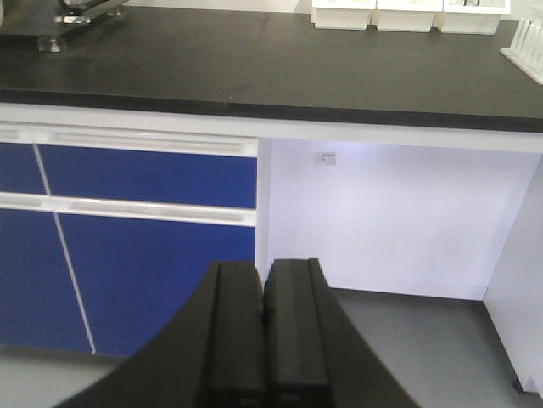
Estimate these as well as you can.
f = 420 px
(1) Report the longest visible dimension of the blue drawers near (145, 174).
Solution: 0.382 metres
